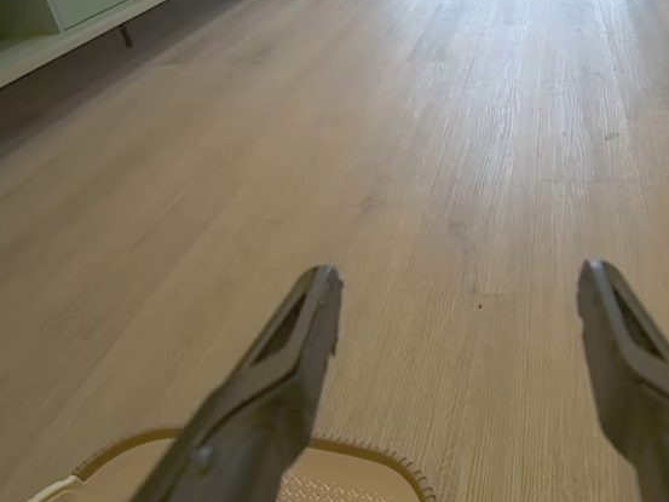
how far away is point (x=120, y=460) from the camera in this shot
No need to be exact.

Roughly 0.55 metres.

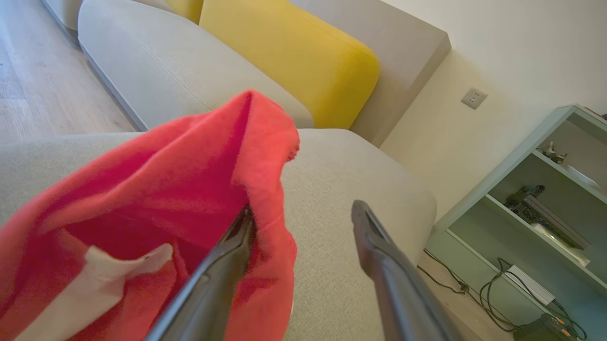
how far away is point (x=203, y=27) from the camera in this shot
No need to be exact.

Roughly 1.35 metres.

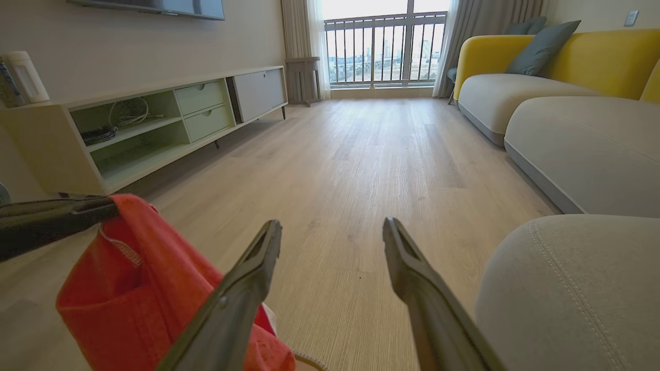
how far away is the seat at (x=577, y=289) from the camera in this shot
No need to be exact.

Roughly 0.29 metres.

